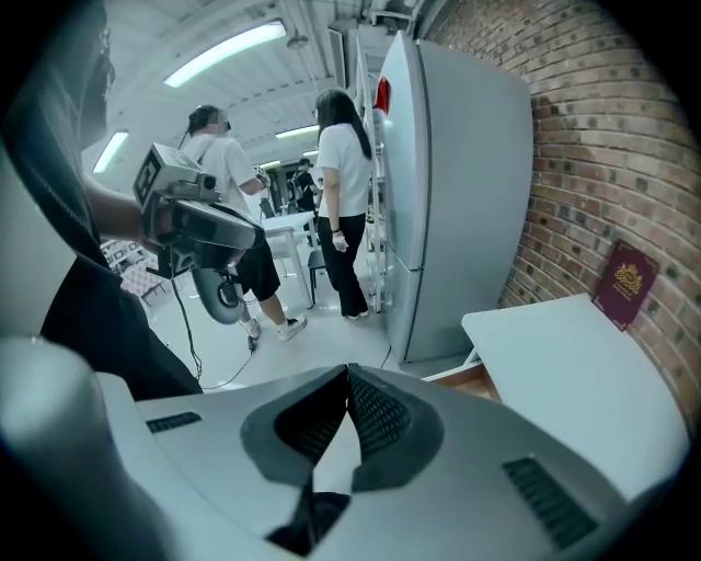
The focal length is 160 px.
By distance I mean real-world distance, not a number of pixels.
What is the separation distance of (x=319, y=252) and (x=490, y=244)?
1.328m

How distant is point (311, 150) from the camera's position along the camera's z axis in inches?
137.68

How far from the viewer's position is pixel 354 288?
1.173 m

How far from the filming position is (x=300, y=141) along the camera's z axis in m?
3.295

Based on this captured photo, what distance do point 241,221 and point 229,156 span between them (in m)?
0.767

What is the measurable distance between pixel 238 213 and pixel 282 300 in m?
1.607

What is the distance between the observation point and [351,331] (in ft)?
4.043

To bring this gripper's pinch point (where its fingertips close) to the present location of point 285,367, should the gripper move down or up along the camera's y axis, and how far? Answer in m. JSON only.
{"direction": "down", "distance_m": 0.517}

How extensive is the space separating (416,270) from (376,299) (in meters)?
0.763

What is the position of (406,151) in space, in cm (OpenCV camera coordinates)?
(18.5, -42.5, 43.6)

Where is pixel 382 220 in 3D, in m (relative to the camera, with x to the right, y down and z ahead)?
(0.200, -0.378, 0.954)

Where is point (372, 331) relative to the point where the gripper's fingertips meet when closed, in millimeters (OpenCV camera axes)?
(181, 306, 1097)

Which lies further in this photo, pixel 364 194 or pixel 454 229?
pixel 364 194

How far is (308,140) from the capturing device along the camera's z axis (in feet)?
10.825

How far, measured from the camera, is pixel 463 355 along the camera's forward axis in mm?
910

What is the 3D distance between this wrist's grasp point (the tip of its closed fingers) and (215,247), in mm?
200

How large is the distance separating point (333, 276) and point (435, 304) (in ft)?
2.148

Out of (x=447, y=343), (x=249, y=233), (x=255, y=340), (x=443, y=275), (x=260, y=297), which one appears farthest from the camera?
(x=255, y=340)

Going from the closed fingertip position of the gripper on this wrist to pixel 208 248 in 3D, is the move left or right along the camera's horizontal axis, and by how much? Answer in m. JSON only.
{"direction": "left", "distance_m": 0.172}

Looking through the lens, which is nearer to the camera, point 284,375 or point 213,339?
point 284,375

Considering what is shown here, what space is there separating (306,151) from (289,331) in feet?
14.494

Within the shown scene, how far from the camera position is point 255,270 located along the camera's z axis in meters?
0.854

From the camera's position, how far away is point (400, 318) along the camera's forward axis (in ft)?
2.621

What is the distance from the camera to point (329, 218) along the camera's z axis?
84.6 centimetres

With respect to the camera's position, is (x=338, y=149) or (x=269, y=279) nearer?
(x=338, y=149)

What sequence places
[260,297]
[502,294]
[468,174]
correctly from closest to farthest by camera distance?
[468,174] → [502,294] → [260,297]

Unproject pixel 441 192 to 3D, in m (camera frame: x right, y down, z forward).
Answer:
(0.293, -0.290, 0.448)
